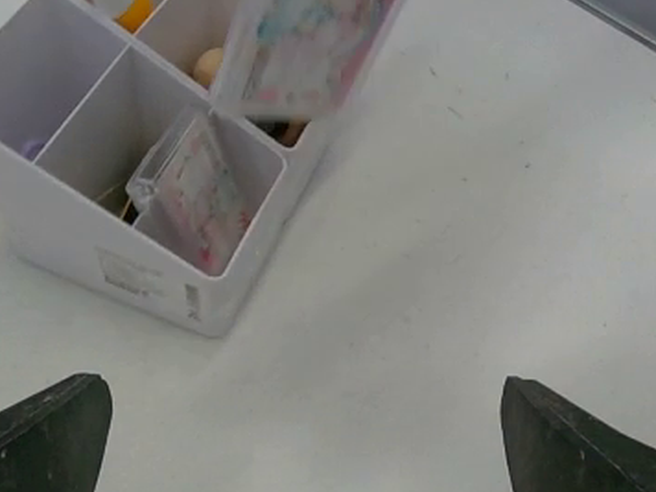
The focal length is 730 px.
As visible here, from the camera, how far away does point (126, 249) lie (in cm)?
37.7

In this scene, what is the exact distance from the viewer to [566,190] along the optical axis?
0.53 m

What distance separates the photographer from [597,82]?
0.60 metres

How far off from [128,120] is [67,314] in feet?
0.40

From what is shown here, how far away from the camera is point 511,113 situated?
56.8 centimetres

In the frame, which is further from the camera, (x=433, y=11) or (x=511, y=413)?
(x=433, y=11)

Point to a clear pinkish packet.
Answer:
(194, 196)

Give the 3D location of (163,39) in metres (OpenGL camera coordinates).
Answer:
(-0.096, 0.119, -0.432)

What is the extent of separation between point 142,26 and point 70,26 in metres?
0.04

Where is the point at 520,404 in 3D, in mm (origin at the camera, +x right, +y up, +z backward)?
(37, -30, -135)

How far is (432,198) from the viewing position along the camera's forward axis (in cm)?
51.3

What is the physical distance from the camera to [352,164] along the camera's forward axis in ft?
1.71

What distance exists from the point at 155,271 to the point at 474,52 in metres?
0.35

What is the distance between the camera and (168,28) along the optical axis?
0.43 meters

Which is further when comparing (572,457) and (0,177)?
(0,177)

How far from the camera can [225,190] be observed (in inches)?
16.07

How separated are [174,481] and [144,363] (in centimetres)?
7.3

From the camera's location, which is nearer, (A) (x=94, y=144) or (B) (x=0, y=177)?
(B) (x=0, y=177)
